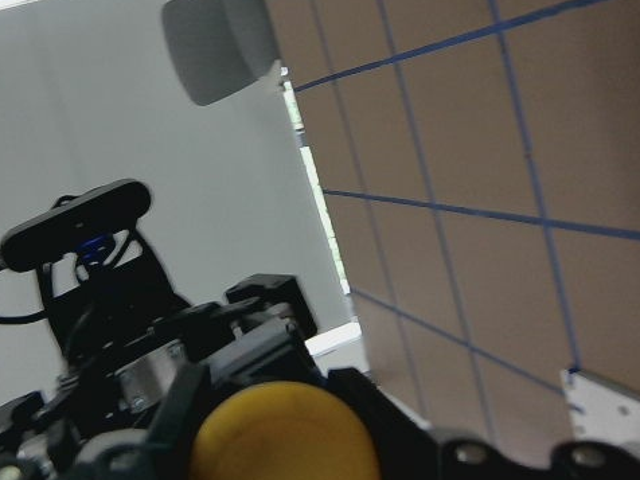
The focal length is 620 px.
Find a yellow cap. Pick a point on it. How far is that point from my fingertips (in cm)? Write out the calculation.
Where the fingertips would meet: at (270, 404), depth: about 16.0 cm
Yellow cap: at (283, 437), depth: about 12.2 cm
Forward = object depth - fingertip depth = 12.2 - 16.0 = -3.8 cm
Right of the fingertips: about 0.0 cm
Down from the fingertips: about -0.7 cm
Distance = sqrt(forward^2 + right^2 + down^2) = sqrt((-3.8)^2 + 0.0^2 + (-0.7)^2) = 3.9 cm
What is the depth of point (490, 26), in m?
0.73
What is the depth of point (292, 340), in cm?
21.8
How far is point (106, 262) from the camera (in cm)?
34.8
